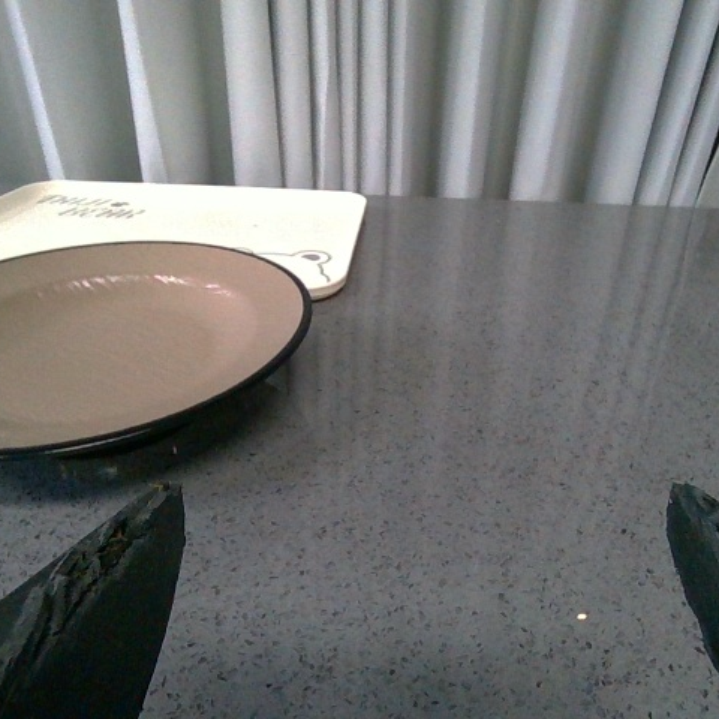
the plate at (72, 351) lateral displacement: left by 0.17m
the plate at (72, 351) depth estimate: 0.33m
